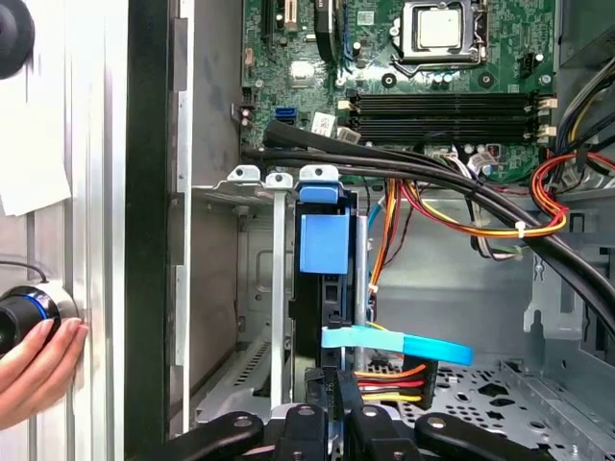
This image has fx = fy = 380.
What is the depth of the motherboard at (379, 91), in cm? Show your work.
Physical size ~ 24.3 cm
Opposite edges: (243, 91), (553, 91)
Apparent size = 553 - 243 = 310 px
Distance from the camera = focal length * physical size / apparent size = 380 * 24.3 / 310 = 29.8 cm
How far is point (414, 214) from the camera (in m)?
0.321
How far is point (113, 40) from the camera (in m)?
0.345
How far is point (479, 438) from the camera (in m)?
0.096
